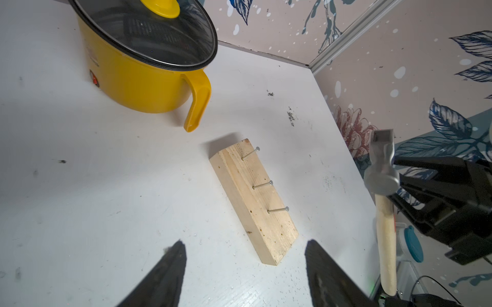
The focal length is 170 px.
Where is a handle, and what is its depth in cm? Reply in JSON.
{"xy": [195, 77], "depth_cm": 22.7}
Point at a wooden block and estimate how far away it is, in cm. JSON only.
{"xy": [270, 229], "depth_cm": 30.0}
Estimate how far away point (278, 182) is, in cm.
41.0
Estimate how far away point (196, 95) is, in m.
0.23
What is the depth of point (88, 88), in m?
0.26
